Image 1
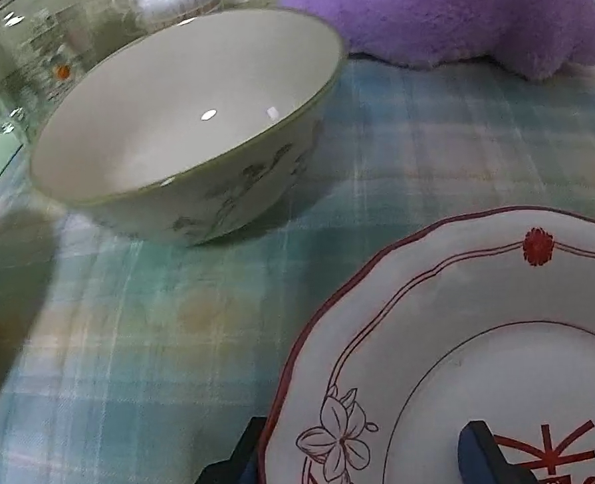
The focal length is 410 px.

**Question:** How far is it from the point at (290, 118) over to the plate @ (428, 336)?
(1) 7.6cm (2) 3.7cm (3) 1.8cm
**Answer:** (1) 7.6cm

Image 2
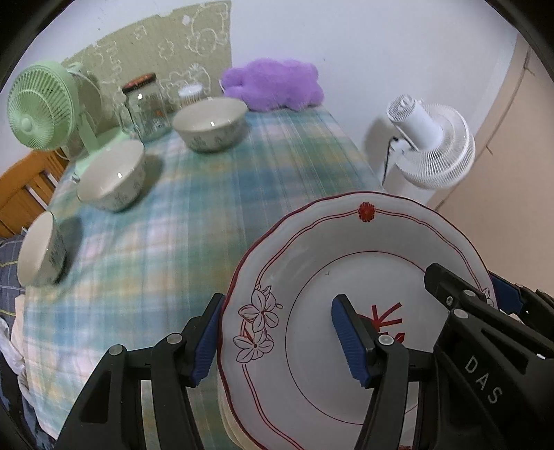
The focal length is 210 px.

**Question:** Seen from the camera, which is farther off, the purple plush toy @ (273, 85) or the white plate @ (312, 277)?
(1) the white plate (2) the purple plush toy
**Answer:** (2) the purple plush toy

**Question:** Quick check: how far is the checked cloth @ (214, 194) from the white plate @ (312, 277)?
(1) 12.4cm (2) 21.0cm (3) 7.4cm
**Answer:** (2) 21.0cm

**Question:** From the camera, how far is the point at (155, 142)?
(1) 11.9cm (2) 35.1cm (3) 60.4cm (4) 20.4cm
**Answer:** (2) 35.1cm

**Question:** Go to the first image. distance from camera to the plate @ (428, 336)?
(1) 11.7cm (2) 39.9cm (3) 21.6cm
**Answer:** (1) 11.7cm

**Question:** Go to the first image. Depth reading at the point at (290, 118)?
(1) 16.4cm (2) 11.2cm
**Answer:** (2) 11.2cm

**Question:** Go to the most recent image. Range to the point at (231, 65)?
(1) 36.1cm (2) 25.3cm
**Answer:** (1) 36.1cm

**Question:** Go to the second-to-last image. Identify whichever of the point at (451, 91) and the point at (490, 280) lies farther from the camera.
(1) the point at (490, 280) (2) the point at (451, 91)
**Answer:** (2) the point at (451, 91)

